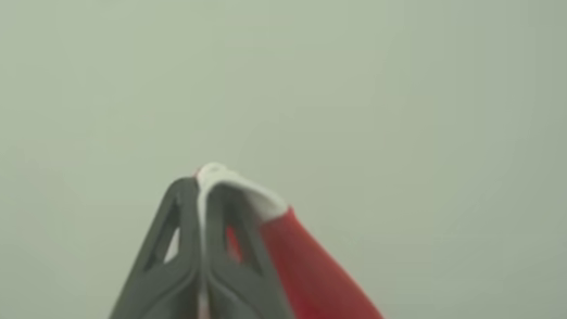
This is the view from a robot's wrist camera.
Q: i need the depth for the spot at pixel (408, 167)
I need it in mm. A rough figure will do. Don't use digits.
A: five hundred thirty-nine millimetres
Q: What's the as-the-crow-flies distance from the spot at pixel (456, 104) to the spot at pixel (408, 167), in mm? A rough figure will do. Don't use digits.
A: seventy-four millimetres
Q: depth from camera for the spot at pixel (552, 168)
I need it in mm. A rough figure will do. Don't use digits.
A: five hundred five millimetres
